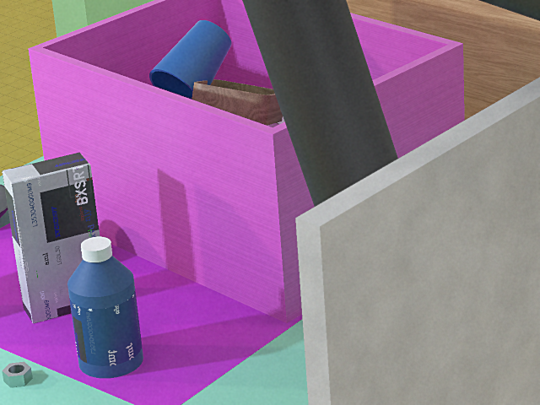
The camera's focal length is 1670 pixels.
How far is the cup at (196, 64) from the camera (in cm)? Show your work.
Actual span ≈ 5.7 cm
Opposite edges: (176, 45), (212, 80)
Span in the image = sqrt((212 - 176)^2 + (80 - 45)^2) = 50 px
Distance from the camera = focal length * actual span / span in the image = 1670 * 5.7 / 50 = 190.4 cm
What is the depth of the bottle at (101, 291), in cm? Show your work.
Actual span ≈ 14.6 cm
Opposite edges: (94, 237), (113, 377)
Span in the image = sqrt((113 - 94)^2 + (377 - 237)^2) = 141 px
Distance from the camera = focal length * actual span / span in the image = 1670 * 14.6 / 141 = 172.9 cm
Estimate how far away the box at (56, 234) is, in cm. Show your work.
Actual span ≈ 17.3 cm
Opposite edges: (45, 160), (68, 313)
Span in the image = sqrt((68 - 45)^2 + (313 - 160)^2) = 155 px
Distance from the camera = focal length * actual span / span in the image = 1670 * 17.3 / 155 = 186.4 cm
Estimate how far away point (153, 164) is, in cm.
183.4
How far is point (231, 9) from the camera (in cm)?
209.6
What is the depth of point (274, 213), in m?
1.712
